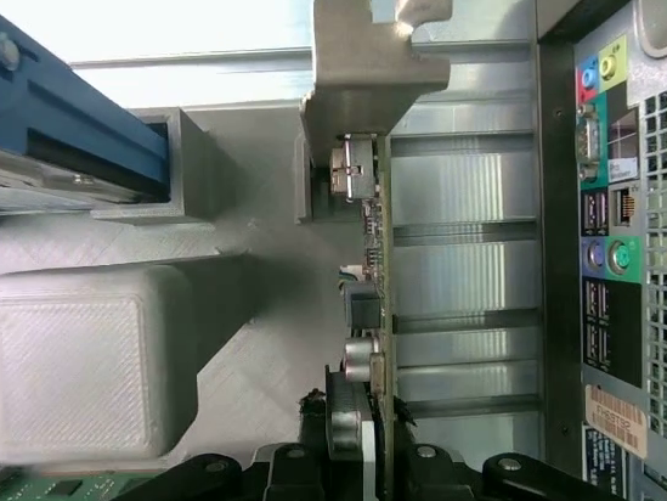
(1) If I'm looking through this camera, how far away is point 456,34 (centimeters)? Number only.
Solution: 21.1
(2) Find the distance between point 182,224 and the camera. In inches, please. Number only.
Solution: 8.1
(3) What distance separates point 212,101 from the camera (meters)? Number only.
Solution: 0.211
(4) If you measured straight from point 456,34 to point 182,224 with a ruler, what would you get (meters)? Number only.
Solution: 0.144
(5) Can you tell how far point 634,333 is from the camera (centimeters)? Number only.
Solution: 16.5
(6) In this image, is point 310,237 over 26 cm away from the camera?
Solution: No.
